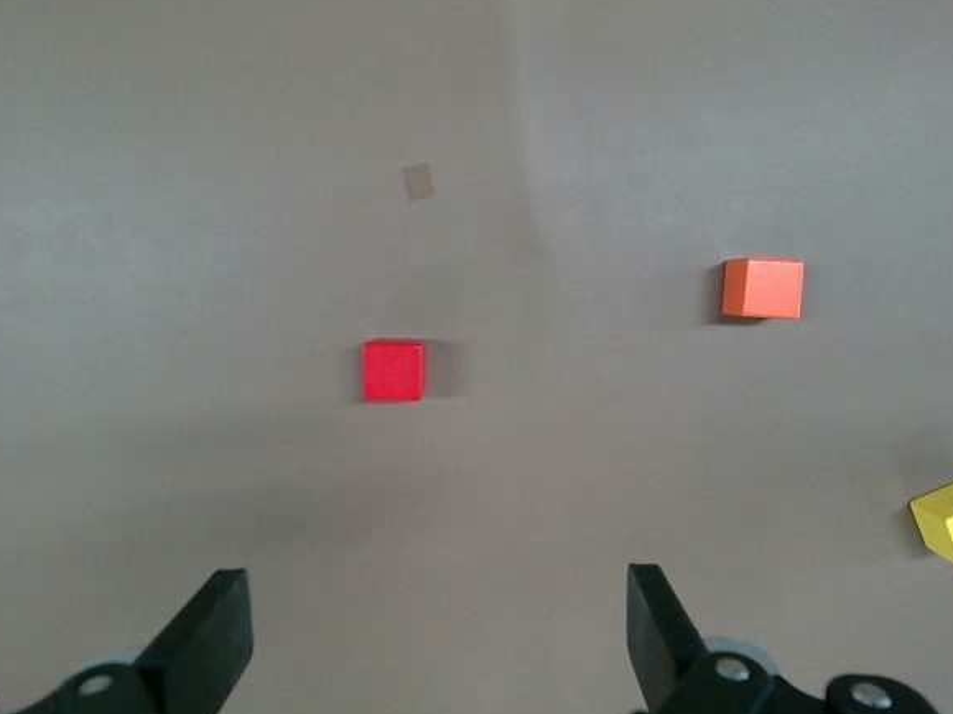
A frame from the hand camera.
### If this photo were rotated 90 degrees clockwise, would the red block at <395, 362> be above or below the orange block at <764, 285>?
Above

### If someone at the camera is told to take the leftmost of the two, which do they pick, the red block at <395, 362> or the orange block at <764, 285>?
The red block

